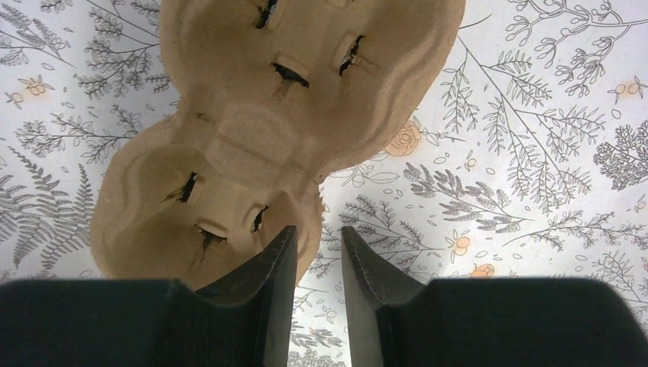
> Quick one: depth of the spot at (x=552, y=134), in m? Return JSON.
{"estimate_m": 0.226}
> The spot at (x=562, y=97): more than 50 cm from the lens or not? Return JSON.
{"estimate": false}
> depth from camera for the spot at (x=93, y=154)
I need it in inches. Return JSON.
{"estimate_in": 8.6}
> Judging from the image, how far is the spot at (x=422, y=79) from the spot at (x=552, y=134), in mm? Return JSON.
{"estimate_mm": 148}
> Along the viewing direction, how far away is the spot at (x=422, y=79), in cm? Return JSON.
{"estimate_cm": 13.6}
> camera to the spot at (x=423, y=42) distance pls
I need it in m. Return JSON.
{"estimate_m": 0.126}
